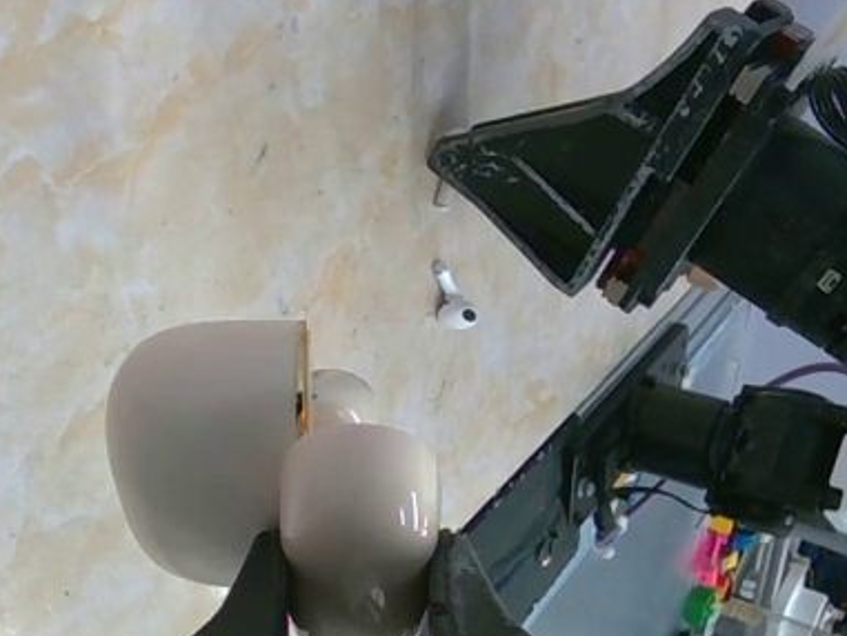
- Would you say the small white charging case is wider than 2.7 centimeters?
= Yep
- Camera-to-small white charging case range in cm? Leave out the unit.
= 12.2
